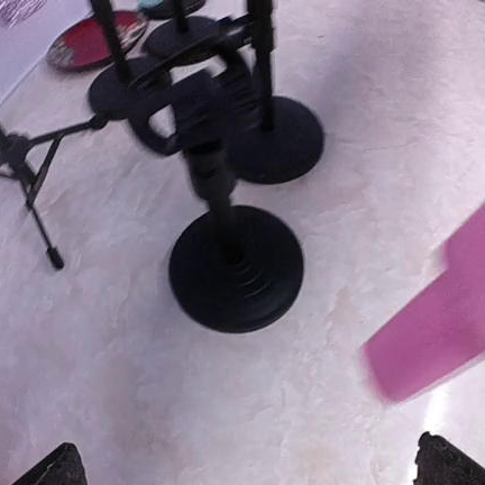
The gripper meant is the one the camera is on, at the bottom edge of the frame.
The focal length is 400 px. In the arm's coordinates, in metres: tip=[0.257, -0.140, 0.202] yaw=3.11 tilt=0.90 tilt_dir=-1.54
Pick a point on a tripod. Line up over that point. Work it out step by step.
Tripod: pixel (15, 156)
Going straight down, the gripper lands at: (273, 452)
Error right in the image ≈ -0.228 m
Error up in the image ≈ 0.246 m
Image right, in the arm's axes = (cos(yaw), sin(yaw)) = (cos(3.11), sin(3.11)) = (-1.000, 0.032)
Image up, in the arm's axes = (-sin(yaw), cos(yaw)) = (-0.032, -1.000)
Move = error right · image right + error up · image up = -0.228 · (-1.000, 0.032) + 0.246 · (-0.032, -1.000) = (0.220, -0.253) m
Goal = tip + move = (0.257, -0.140) + (0.220, -0.253) = (0.477, -0.393) m
Distance to move = √(0.220² + (-0.253)²) = 0.335 m
Already lined up (within 0.02 m)? 0.335 ≥ 0.02, so no
